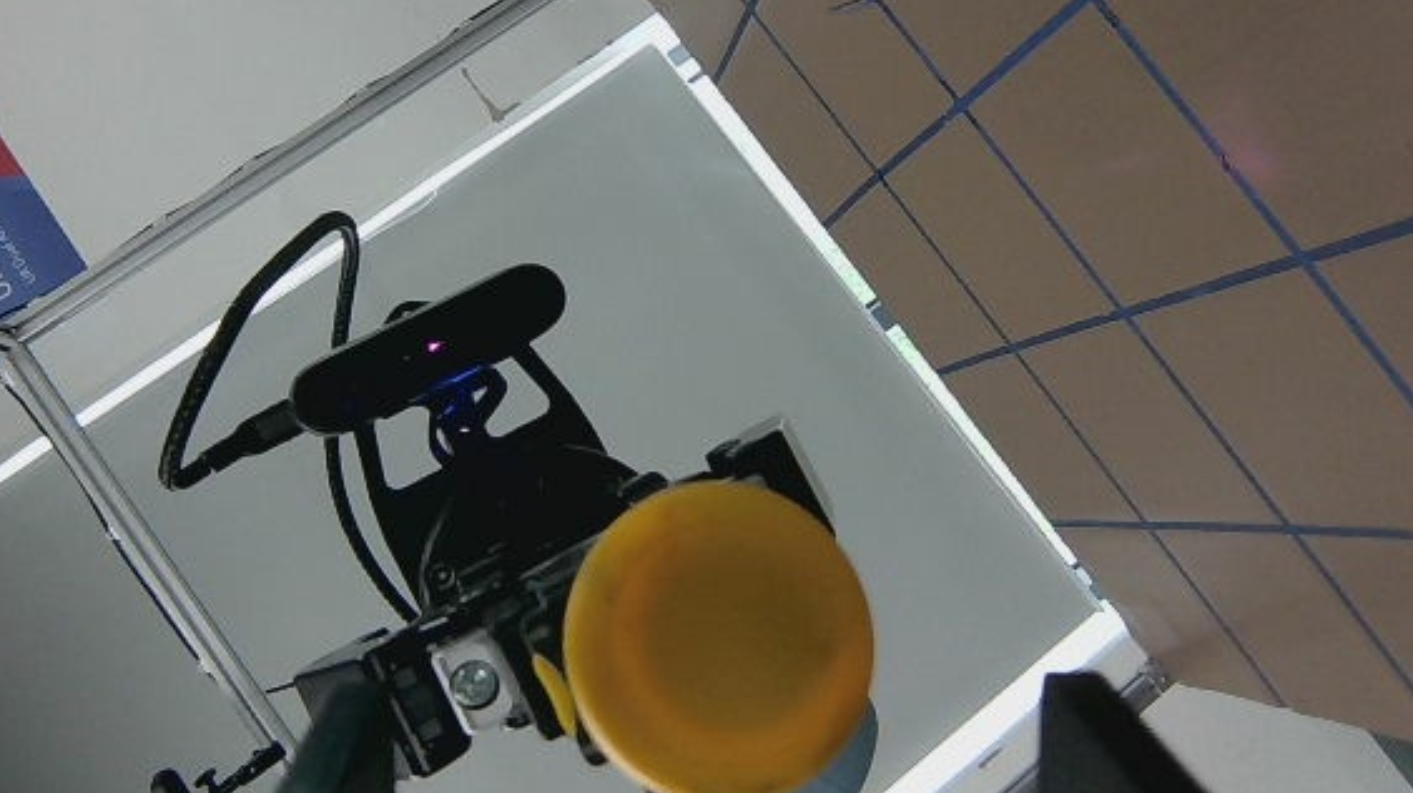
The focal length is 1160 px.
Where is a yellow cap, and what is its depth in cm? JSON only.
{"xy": [721, 633], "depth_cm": 15.3}
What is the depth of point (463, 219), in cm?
263.6
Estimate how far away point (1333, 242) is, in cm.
78.2
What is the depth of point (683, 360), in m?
2.649
